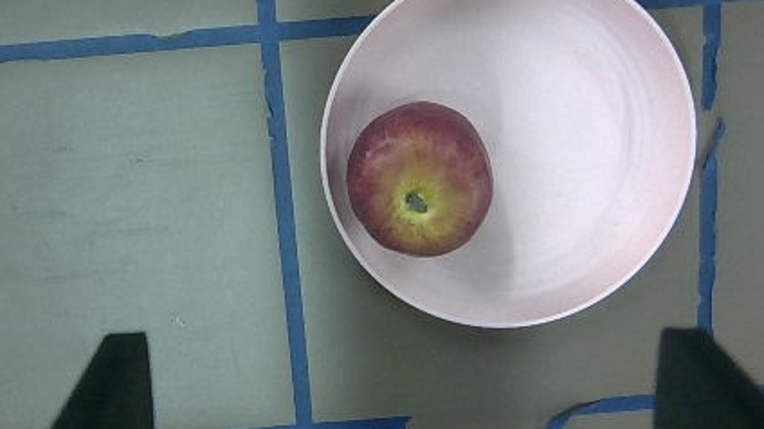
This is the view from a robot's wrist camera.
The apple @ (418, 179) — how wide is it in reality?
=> 6.8 centimeters.
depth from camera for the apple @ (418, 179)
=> 39.4 centimeters.
